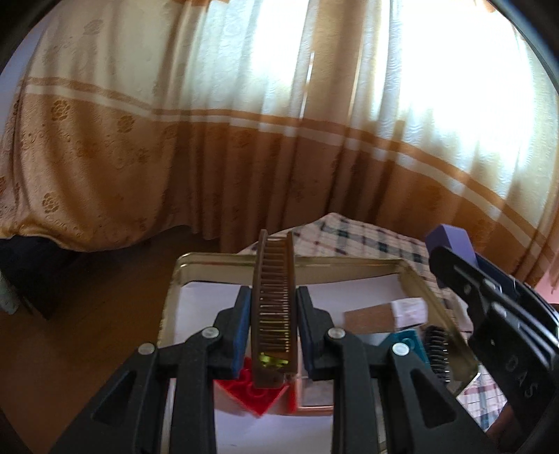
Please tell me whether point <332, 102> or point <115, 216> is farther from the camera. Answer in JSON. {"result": "point <115, 216>"}
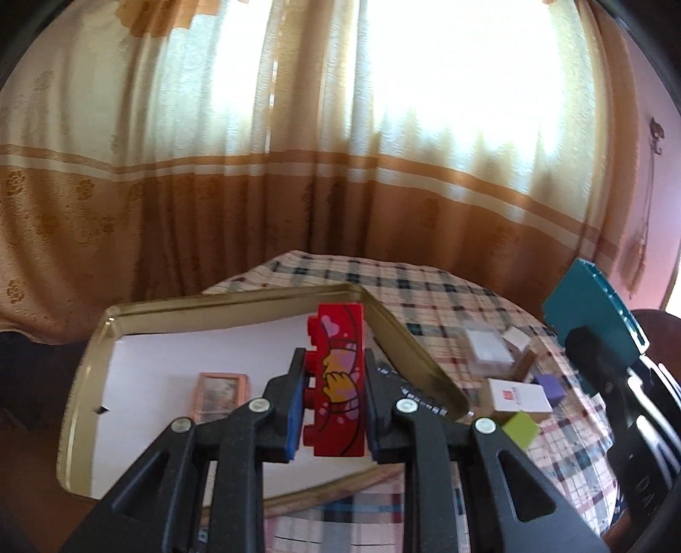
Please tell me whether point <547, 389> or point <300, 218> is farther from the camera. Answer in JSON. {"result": "point <300, 218>"}
